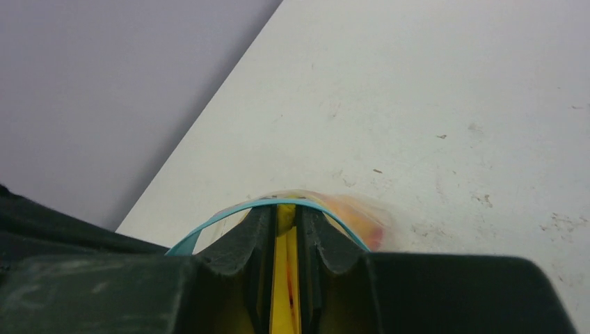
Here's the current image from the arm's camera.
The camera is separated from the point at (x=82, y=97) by 46.3 centimetres.
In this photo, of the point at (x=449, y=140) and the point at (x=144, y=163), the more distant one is the point at (x=144, y=163).
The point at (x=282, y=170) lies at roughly 46.2 centimetres from the camera.
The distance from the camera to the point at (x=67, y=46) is 43.1 centimetres.
